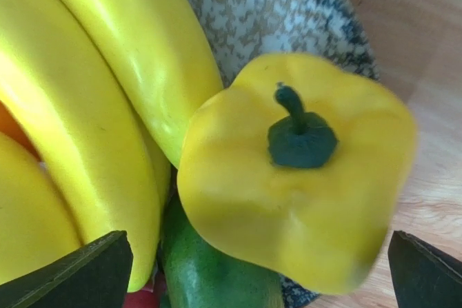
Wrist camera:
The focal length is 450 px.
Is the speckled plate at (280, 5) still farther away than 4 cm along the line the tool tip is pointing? yes
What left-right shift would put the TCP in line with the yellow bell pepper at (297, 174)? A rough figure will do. right 1 cm
